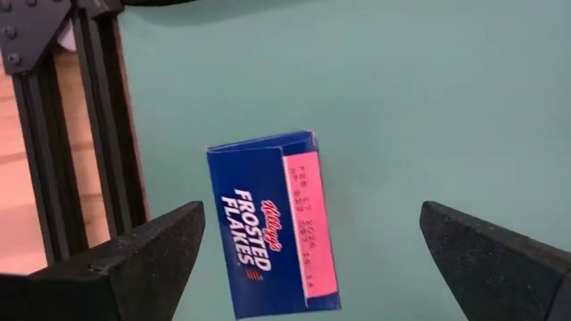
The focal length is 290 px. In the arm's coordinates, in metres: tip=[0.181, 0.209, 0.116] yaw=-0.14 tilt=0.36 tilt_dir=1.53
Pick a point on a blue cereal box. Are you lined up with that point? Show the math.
Blue cereal box: pixel (264, 168)
Where the gripper would land: (314, 213)
Gap right in the image ≈ -0.019 m
Gap up in the image ≈ 0.018 m
Image right, in the arm's axes = (cos(yaw), sin(yaw)) = (cos(-0.14), sin(-0.14)) = (0.990, -0.140)
Image up, in the arm's axes = (-sin(yaw), cos(yaw)) = (0.140, 0.990)
Move = gap right × image right + gap up × image up = -0.019 × (0.990, -0.140) + 0.018 × (0.140, 0.990) = (-0.016, 0.020) m
New position = tip + move = (0.181, 0.209) + (-0.016, 0.020) = (0.165, 0.229) m
Length of the move = √((-0.016)² + 0.020²) = 0.026 m
Lined up (within 0.02 m)? 0.026 ≥ 0.02, so no
